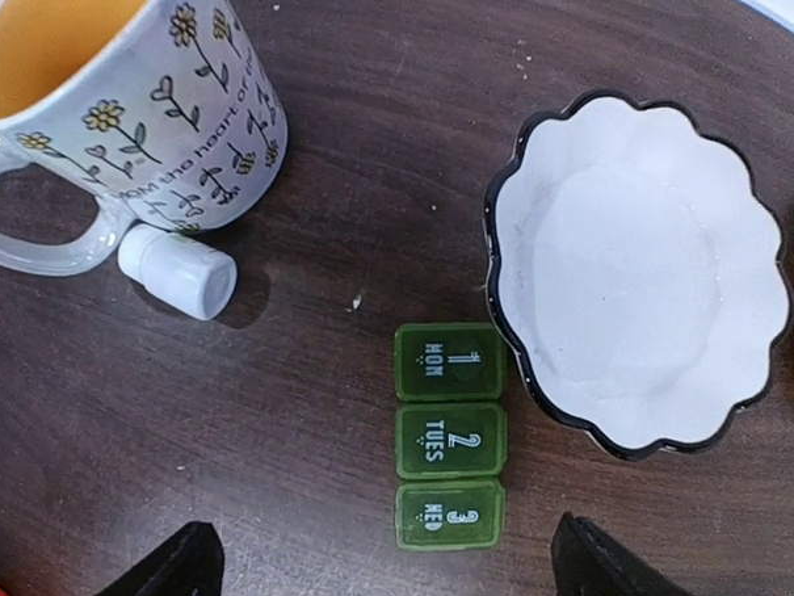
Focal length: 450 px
Horizontally in the frame, is the hand to the right or left of the white scalloped bowl at 638,294?
left

which way does the white scalloped bowl at 638,294 need to move to get to the green pill box at 450,440? left or right?
left

The white scalloped bowl at 638,294 is where the cream mug has to end up. Which way does it move, left or right?
right

In this wrist-camera image, is the white scalloped bowl at 638,294 closer to the camera than the cream mug or farther from it?
farther

Would carrying the cream mug to the green pill box at 450,440 move it farther from the camera or closer to the camera?
farther

To get the cream mug onto the white scalloped bowl at 638,294, is the required image direction down or up?
down

